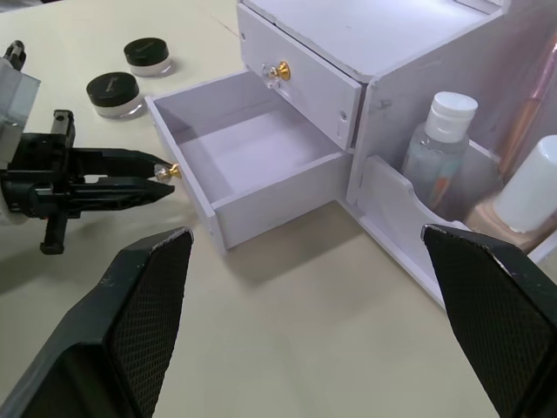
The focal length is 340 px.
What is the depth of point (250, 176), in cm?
29.3
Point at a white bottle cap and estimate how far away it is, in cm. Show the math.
Pixel: (453, 109)
Edges: (442, 141), (458, 93)
Size in the image = √((458 - 442)² + (141 - 93)²) = 51 px
Actual size ≈ 2.6 cm
Depth = focal length · actual size / size in the image = 340 · 2.6 / 51 = 17.3 cm
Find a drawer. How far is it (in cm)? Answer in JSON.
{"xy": [259, 167], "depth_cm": 29.8}
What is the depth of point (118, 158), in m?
0.27
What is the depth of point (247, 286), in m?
0.24
